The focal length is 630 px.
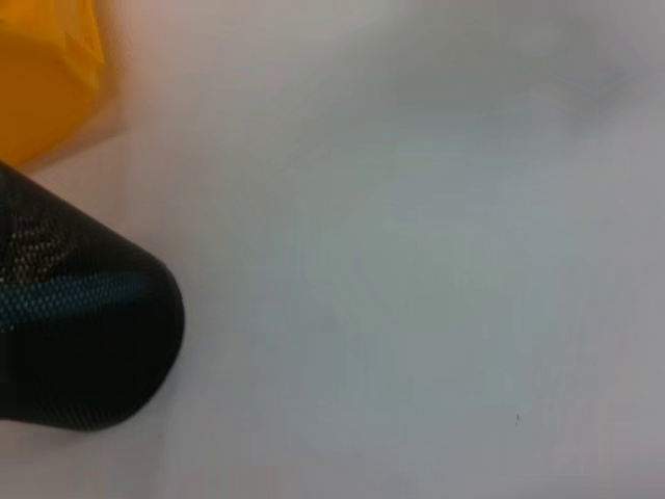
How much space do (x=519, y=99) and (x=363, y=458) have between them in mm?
146

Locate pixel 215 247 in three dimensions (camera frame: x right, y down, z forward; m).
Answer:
(-0.046, -0.002, 0.263)

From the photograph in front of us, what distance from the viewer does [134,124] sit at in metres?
0.300

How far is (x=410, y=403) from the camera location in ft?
0.714

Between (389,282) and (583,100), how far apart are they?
0.324 ft

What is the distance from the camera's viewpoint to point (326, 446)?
0.221m

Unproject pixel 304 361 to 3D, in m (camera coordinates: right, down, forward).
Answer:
(-0.008, 0.040, 0.234)

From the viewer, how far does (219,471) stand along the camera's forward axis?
230 mm

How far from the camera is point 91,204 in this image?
0.291 meters

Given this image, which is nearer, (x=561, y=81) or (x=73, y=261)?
(x=73, y=261)

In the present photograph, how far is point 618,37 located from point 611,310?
0.107 meters

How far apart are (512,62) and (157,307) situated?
0.549 feet

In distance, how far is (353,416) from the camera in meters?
0.222

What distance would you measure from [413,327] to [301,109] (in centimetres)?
10.9

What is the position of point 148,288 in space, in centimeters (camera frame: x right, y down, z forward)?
(-6.6, 1.3, 23.6)

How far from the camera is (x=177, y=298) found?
255 millimetres

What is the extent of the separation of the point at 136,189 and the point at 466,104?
0.148 metres

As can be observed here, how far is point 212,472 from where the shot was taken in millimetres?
231

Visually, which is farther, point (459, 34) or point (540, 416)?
point (459, 34)

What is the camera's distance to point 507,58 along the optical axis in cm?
25.3

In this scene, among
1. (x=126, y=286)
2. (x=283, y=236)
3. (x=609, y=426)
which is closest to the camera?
(x=609, y=426)

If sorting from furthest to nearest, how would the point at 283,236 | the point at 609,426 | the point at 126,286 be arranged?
the point at 283,236
the point at 126,286
the point at 609,426

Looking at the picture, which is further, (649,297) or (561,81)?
(561,81)
